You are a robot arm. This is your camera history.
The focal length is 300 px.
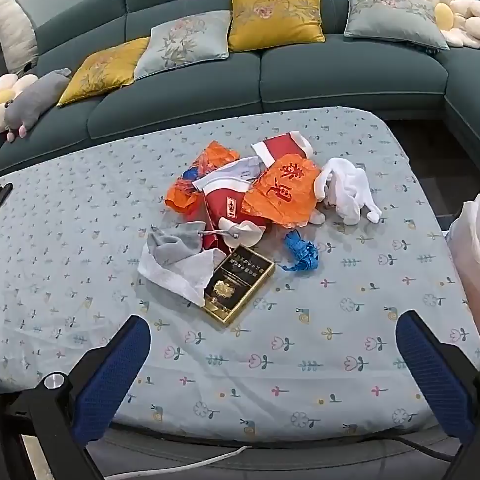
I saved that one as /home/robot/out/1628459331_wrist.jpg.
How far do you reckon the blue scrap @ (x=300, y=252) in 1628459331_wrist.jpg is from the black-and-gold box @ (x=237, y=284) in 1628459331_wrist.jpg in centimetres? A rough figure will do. Close to 8 cm.
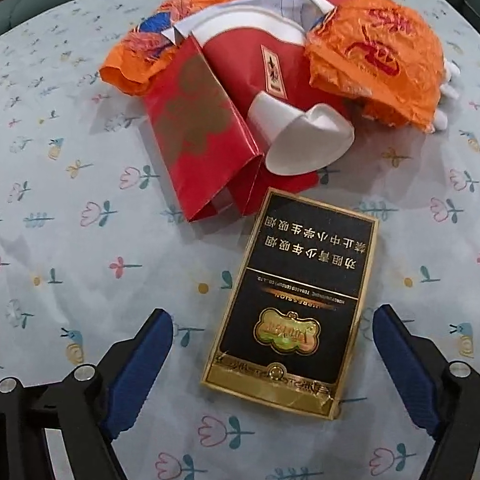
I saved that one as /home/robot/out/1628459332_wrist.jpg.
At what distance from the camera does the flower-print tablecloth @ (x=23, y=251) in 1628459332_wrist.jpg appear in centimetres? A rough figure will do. About 14 cm from the camera.
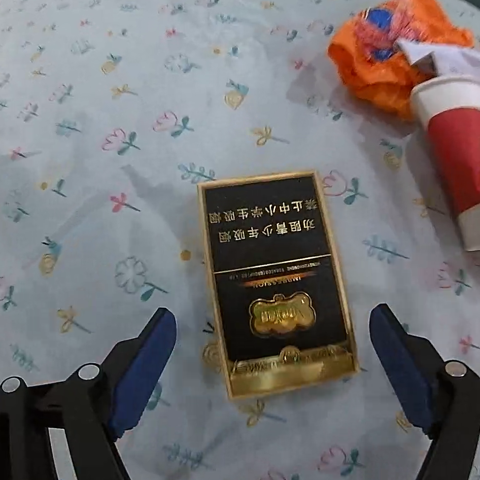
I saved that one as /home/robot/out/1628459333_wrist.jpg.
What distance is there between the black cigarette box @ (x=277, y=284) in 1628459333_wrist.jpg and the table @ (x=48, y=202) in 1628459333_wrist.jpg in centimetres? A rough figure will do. They're about 13 cm apart.
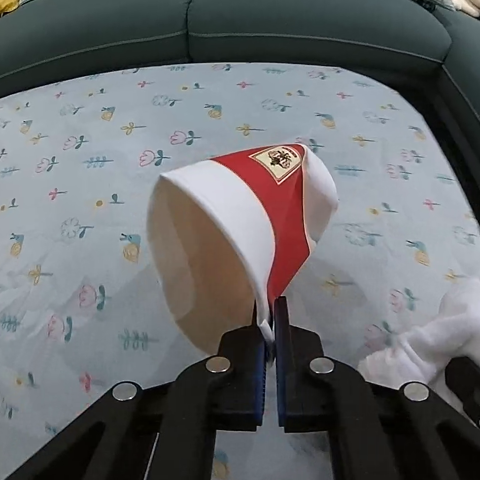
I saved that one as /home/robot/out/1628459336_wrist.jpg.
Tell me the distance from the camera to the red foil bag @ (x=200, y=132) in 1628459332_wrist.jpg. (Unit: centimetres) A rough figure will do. Close to 13 cm.
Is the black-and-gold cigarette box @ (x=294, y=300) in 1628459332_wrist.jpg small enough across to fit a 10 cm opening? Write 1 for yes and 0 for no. 1
